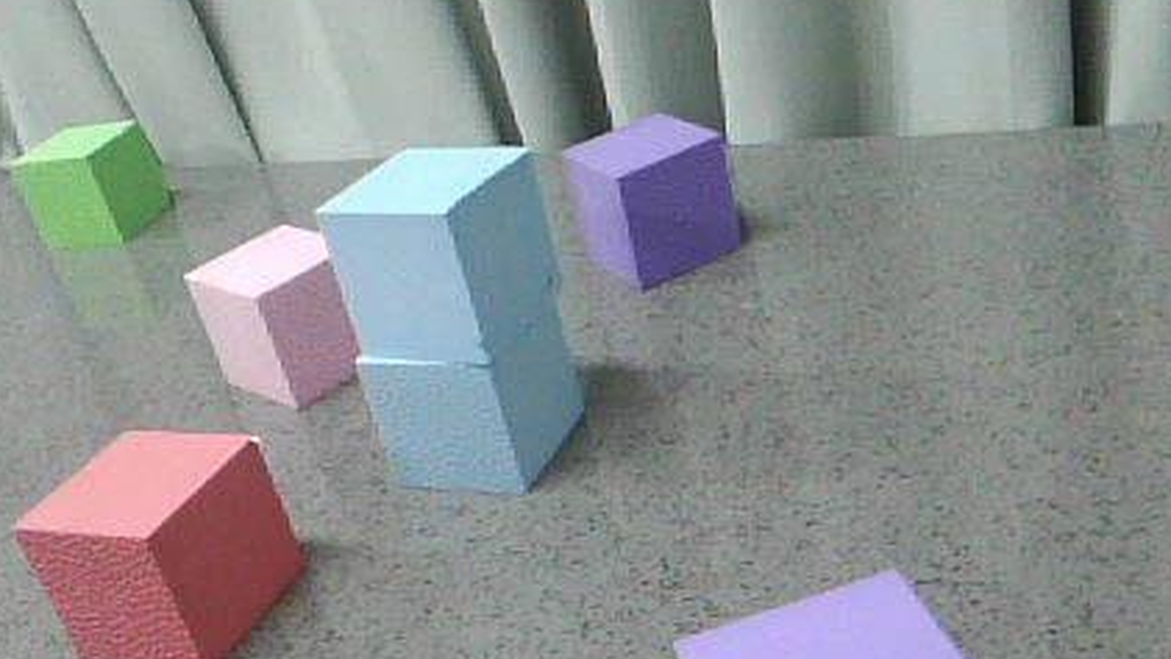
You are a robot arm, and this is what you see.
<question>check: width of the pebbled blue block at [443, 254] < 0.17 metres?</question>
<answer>yes</answer>
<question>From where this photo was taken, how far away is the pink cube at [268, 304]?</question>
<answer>61 centimetres</answer>
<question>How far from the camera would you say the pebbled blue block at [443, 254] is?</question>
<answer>48 centimetres</answer>
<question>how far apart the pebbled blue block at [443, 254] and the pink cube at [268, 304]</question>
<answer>16 centimetres</answer>
